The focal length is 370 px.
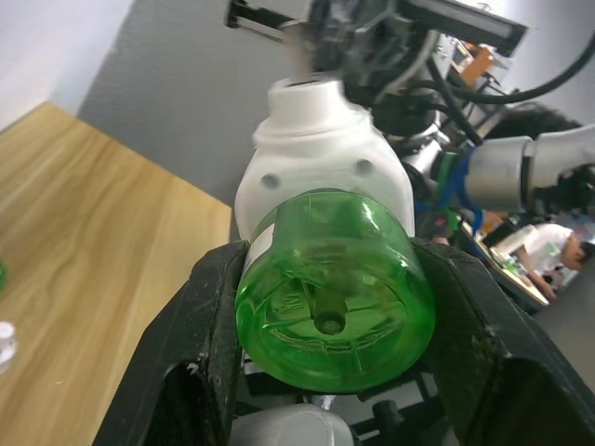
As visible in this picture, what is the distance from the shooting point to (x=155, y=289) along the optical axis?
0.381m

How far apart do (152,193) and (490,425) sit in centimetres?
49.0

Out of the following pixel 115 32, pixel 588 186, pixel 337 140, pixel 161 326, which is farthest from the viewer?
pixel 115 32

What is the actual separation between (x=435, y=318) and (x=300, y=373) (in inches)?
1.24

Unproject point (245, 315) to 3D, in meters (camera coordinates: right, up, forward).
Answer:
(-0.010, -0.020, 0.075)

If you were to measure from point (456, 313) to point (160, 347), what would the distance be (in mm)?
53

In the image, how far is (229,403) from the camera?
0.067 m

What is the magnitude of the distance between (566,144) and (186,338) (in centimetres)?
30.4

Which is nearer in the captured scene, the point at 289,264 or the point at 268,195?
the point at 289,264

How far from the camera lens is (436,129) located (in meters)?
0.260

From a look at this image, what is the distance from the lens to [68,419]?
25.0cm

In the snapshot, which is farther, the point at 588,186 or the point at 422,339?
the point at 588,186

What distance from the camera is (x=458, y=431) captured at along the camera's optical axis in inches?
2.68

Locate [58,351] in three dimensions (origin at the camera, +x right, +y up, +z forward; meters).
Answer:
(-0.179, -0.101, 0.277)

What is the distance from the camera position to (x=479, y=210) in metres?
0.309

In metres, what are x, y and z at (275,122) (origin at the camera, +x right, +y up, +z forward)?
(-0.005, 0.027, 0.103)

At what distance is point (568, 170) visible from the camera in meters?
0.259

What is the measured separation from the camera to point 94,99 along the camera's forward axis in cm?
68.3

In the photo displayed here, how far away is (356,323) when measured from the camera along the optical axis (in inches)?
3.03

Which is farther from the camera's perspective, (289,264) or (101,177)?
(101,177)

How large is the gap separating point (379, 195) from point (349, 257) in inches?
1.47

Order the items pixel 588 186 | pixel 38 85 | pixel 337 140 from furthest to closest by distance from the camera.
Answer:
pixel 38 85, pixel 588 186, pixel 337 140

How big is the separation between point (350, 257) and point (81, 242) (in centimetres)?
36.8
